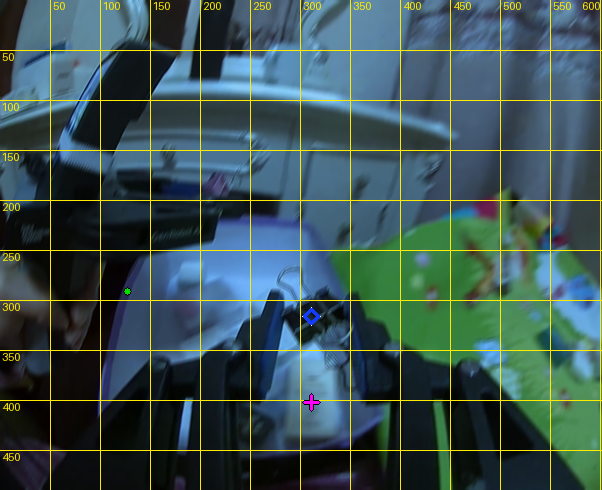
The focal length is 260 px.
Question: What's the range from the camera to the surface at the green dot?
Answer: 23.6 centimetres

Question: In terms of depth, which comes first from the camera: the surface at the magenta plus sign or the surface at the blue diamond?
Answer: the surface at the blue diamond

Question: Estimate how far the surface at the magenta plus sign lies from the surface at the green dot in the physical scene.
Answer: 23.1 centimetres

